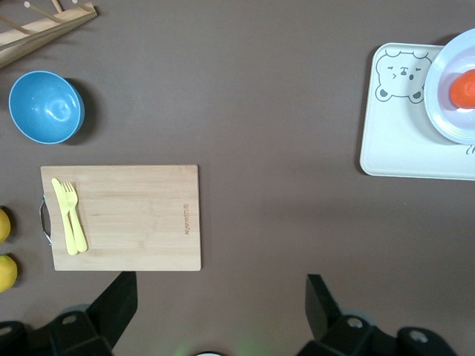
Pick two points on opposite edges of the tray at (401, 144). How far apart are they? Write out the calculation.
Physical span ≈ 27.0 cm
Opposite edges: (417, 177), (423, 45)
Apparent span = √((423 − 417)² + (177 − 45)²) = 132 px
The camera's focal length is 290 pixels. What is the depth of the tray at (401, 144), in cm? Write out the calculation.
Distance = focal length × physical span / apparent span = 290 × 27.0 / 132 = 59.3 cm
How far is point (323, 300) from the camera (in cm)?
12.2
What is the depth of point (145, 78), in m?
0.578
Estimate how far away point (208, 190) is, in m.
0.622
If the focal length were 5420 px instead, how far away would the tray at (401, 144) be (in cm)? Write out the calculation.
Distance = focal length × physical span / apparent span = 5420 × 27.0 / 132 = 1108.6 cm
